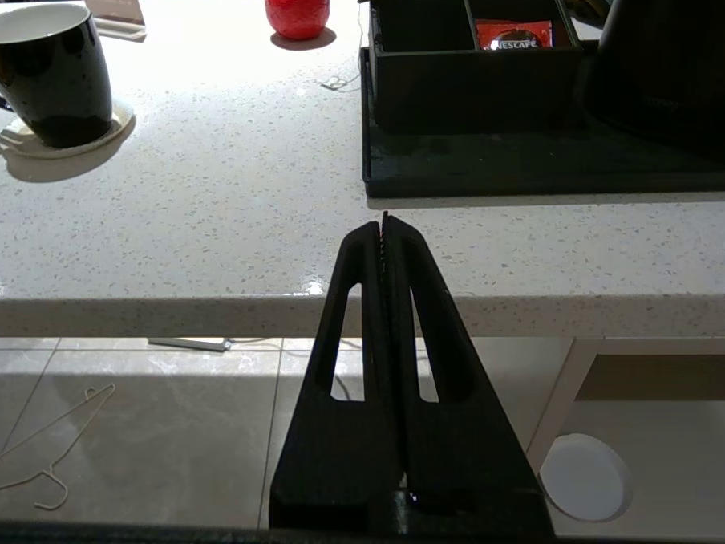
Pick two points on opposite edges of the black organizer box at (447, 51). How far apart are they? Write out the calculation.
Actual size ≈ 15.6 cm
Edges: (369, 54), (580, 48)
Apparent size = √((580 − 369)² + (54 − 48)²) = 211 px
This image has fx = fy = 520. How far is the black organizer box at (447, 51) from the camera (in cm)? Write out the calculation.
Depth = focal length × actual size / apparent size = 520 × 15.6 / 211 = 38.4 cm
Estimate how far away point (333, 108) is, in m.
0.457
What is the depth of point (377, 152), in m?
0.390
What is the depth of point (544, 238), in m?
0.318
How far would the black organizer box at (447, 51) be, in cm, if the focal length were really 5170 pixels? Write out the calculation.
Depth = focal length × actual size / apparent size = 5170 × 15.6 / 211 = 382.2 cm
